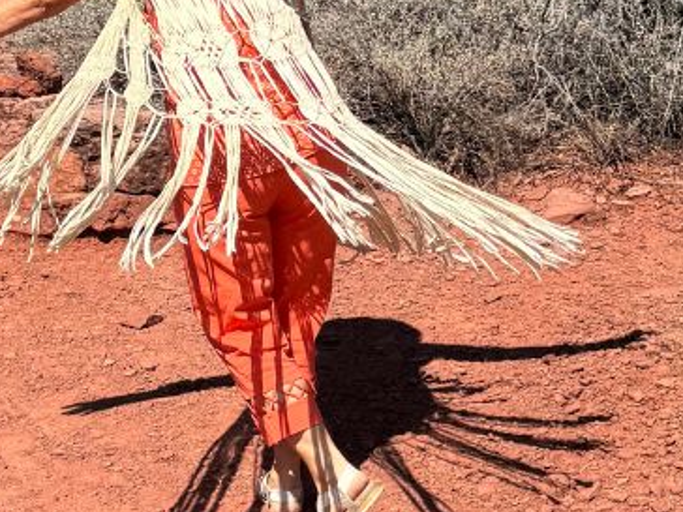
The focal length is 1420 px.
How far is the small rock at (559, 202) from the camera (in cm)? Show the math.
Edge pixels: (524, 188), (594, 212)
Real size: about 28.8 cm
Size in pixels = sqrt((594 - 524)^2 + (212 - 188)^2) = 74 px
Depth = focal length * real size / size in pixels = 1420 * 28.8 / 74 = 552.6 cm
